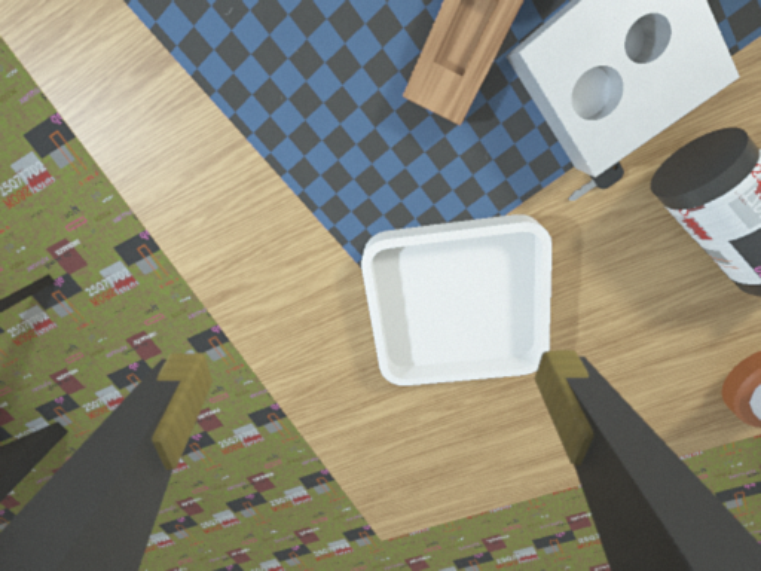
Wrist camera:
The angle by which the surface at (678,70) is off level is 0°.
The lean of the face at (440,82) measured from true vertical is 90°.
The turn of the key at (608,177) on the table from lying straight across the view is 40°.
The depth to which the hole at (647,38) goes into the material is 3.4 centimetres.
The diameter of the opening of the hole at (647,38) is 2.9 centimetres.
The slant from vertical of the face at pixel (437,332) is 90°.
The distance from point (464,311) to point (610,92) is 21.0 centimetres.
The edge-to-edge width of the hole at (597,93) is 3.4 centimetres.
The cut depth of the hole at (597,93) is 2.0 centimetres.
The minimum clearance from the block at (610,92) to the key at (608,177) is 0.7 centimetres.
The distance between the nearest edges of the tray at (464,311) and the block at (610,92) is 5.1 centimetres.
